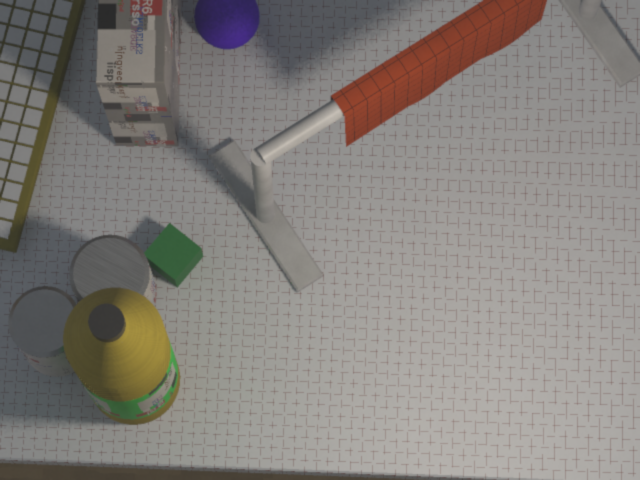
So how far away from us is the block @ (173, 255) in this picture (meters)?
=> 2.20
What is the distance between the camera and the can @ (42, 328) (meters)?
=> 2.10
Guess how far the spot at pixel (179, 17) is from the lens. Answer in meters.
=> 2.26
